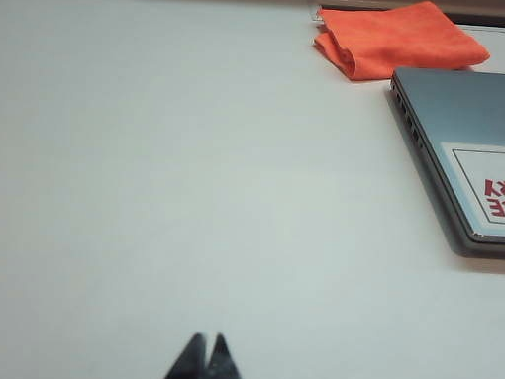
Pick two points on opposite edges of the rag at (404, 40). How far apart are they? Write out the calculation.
Actual size ≈ 17.3 cm
Edge pixels: (316, 46), (470, 36)
Size in pixels = √((470 − 316)² + (46 − 36)²) = 154 px
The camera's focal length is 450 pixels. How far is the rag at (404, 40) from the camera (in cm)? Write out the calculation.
Distance = focal length × actual size ÷ size in pixels = 450 × 17.3 ÷ 154 = 50.6 cm
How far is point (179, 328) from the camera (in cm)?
23.1
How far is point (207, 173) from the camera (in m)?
0.33
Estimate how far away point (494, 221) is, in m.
0.28
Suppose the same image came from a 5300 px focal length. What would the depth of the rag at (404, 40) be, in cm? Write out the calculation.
Distance = focal length × actual size ÷ size in pixels = 5300 × 17.3 ÷ 154 = 595.4 cm
